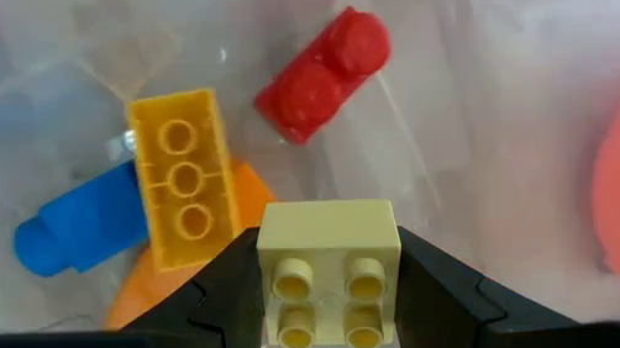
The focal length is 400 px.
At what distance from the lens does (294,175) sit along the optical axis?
212 mm

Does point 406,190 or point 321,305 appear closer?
point 321,305

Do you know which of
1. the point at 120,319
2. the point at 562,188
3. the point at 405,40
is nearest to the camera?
the point at 120,319

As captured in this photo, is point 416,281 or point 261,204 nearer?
point 416,281

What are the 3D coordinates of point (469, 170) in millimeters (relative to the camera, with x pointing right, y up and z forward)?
(93, 2, 238)

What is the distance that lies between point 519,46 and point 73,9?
23.5 centimetres

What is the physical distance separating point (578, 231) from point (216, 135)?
24.0cm

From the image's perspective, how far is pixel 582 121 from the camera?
0.253 m

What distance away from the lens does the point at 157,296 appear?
6.56 inches

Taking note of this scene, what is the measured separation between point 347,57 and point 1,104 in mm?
156

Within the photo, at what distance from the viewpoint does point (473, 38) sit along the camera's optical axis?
0.751 ft

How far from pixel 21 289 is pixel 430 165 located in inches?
8.70

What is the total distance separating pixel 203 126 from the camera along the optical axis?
6.08 inches

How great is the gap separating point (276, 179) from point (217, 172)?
2.29 inches

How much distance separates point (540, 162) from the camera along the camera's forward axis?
0.249m

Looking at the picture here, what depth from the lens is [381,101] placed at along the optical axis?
0.220 metres

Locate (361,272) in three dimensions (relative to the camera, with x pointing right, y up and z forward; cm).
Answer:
(1.1, -2.1, 8.5)

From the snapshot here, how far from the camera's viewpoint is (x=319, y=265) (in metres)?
0.088

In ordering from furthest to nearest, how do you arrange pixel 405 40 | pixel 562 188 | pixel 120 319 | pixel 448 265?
pixel 562 188 → pixel 405 40 → pixel 120 319 → pixel 448 265

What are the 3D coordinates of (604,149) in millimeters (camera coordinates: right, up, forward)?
(179, 15, 250)

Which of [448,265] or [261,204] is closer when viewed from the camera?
[448,265]

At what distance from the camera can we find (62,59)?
0.180m

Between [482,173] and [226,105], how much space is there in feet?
0.499
